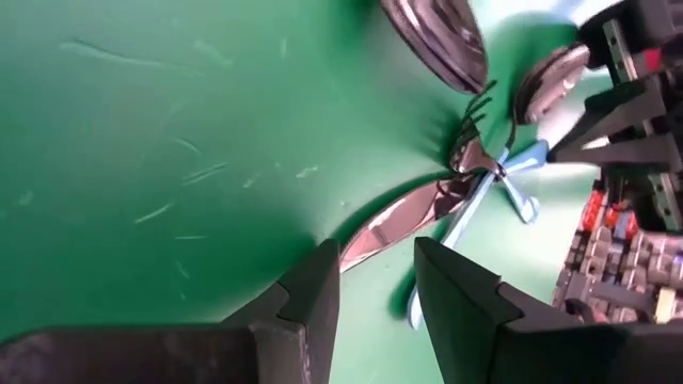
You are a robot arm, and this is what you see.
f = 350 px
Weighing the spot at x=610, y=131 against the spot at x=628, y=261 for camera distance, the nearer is the spot at x=610, y=131.
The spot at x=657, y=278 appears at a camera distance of 1995 mm.
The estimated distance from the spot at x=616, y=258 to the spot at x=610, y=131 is 2638 mm.
